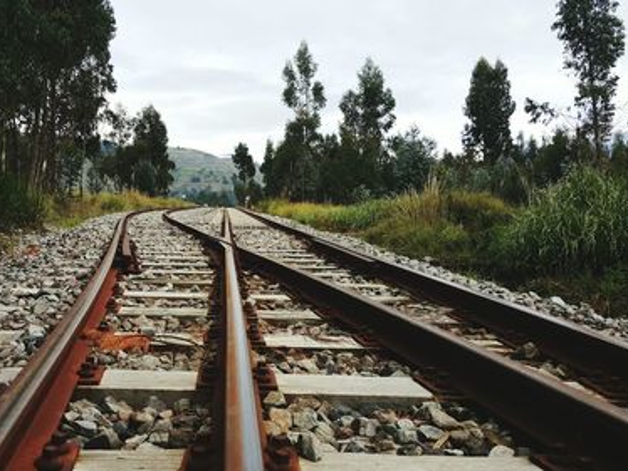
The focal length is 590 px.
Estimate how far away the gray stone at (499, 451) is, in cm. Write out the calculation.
Edge pixels: (488, 452), (514, 452)
True span ≈ 7.5 cm
Span in the image = 514 - 488 = 26 px
Depth = focal length × true span / span in the image = 590 × 7.5 / 26 = 170.2 cm
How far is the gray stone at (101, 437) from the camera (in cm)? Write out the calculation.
Edge pixels: (84, 442), (123, 442)
True span ≈ 11.2 cm
Span in the image = 123 - 84 = 39 px
Depth = focal length × true span / span in the image = 590 × 11.2 / 39 = 169.4 cm
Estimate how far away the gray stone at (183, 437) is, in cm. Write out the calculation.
Edge pixels: (169, 436), (194, 436)
True span ≈ 7.3 cm
Span in the image = 194 - 169 = 25 px
Depth = focal length × true span / span in the image = 590 × 7.3 / 25 = 172.3 cm
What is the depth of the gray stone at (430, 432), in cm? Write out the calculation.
Edge pixels: (417, 428), (442, 436)
True span ≈ 8.2 cm
Span in the image = √((442 - 417)² + (436 - 428)²) = 26 px
Depth = focal length × true span / span in the image = 590 × 8.2 / 26 = 186.1 cm
